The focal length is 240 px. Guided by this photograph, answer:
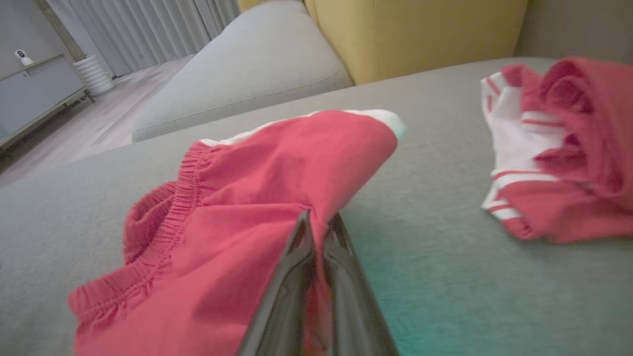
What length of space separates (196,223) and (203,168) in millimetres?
38

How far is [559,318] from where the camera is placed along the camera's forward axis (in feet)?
0.365

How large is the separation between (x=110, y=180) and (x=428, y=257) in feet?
1.168

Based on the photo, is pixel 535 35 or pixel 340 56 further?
pixel 340 56

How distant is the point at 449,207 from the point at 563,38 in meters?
0.464

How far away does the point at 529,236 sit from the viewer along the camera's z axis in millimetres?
131

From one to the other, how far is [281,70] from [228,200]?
0.522 meters

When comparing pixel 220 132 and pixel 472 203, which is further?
pixel 220 132

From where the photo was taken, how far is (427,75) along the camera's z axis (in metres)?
0.339

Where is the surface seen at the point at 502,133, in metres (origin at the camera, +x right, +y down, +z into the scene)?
(0.155, -0.054, 0.200)

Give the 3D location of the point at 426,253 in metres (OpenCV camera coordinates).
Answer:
(0.066, 0.034, 0.147)

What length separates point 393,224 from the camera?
0.538 feet

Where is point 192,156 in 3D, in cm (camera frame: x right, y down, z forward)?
(-7.6, -2.5, 14.8)

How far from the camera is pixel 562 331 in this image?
108 millimetres

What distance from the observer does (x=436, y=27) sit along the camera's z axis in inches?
16.10

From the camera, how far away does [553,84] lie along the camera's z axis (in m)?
0.166

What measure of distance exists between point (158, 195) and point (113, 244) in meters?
0.093

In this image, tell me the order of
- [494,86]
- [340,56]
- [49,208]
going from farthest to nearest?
[340,56]
[49,208]
[494,86]

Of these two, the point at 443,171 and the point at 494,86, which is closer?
the point at 443,171

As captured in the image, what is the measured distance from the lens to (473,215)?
15.7 centimetres

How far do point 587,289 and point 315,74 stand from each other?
55.3 cm

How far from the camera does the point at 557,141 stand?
16.8 cm

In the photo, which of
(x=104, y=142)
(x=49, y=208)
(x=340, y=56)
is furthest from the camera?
(x=104, y=142)
